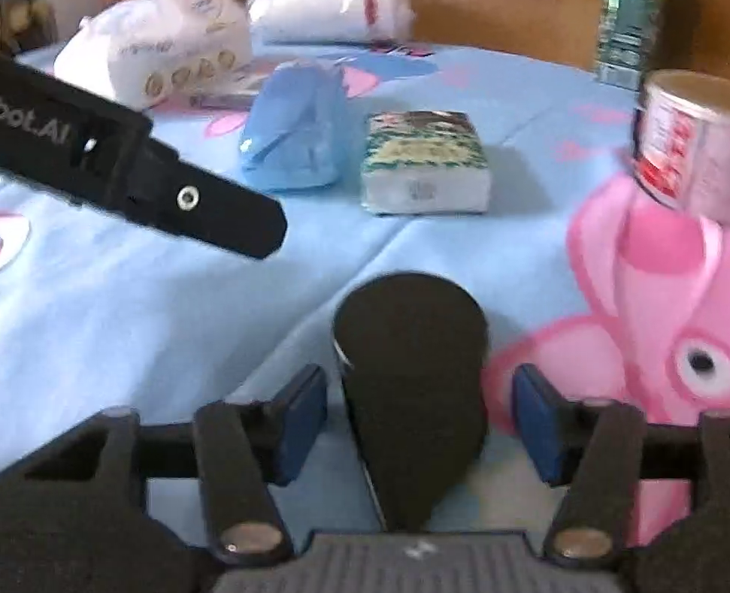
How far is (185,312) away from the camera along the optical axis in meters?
0.19

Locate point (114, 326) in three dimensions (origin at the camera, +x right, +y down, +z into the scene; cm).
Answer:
(-9.0, 1.2, 18.7)

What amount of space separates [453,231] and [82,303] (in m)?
0.15

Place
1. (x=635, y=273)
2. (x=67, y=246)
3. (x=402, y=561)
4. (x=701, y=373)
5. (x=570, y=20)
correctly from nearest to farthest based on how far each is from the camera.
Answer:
1. (x=402, y=561)
2. (x=701, y=373)
3. (x=635, y=273)
4. (x=67, y=246)
5. (x=570, y=20)

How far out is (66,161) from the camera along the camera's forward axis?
0.10m

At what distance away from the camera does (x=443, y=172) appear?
0.22 m

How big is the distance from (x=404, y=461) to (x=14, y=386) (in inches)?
5.38

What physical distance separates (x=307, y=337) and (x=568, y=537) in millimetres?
130

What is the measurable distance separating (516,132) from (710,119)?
0.12m

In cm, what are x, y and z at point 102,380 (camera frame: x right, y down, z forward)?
(-8.6, 2.9, 16.7)

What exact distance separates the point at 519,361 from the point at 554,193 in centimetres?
10.8

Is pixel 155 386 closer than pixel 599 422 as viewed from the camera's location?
No

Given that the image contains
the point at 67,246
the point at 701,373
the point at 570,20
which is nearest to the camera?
the point at 701,373

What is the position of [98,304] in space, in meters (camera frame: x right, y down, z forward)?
(-0.102, 0.005, 0.197)

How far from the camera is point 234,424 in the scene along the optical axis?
0.282 ft

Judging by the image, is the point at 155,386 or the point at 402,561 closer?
the point at 402,561

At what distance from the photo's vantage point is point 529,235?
212 mm

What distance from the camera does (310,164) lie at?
24.9cm

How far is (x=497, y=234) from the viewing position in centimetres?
21.6

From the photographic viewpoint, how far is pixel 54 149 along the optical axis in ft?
0.30

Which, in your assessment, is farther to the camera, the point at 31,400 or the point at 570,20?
the point at 570,20

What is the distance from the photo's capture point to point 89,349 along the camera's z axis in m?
0.18

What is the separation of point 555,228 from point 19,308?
221mm
